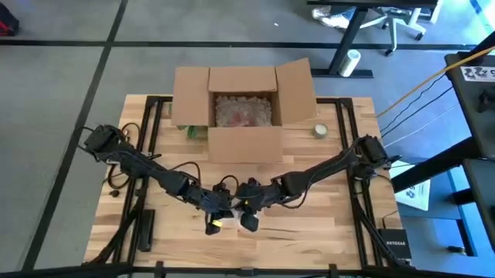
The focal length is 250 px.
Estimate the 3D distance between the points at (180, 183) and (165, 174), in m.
0.051
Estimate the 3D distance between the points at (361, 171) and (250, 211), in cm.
43.3
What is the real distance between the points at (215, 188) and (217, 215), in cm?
10.6
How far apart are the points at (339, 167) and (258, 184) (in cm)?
31.3
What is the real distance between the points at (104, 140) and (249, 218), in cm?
48.1
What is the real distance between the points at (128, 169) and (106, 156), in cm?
22.7
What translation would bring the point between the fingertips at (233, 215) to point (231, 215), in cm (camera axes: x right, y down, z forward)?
-0.5, -0.5, -1.5
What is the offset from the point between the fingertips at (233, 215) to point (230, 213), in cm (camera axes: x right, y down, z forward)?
-1.0, -1.4, -1.9
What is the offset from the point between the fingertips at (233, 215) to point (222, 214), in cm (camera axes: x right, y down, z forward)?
-3.3, -2.6, -6.5
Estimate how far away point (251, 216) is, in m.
0.788
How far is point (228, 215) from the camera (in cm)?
86.8
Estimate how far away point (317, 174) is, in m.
0.699
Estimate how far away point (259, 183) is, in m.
0.892
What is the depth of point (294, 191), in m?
0.717
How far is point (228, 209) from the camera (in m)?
0.877
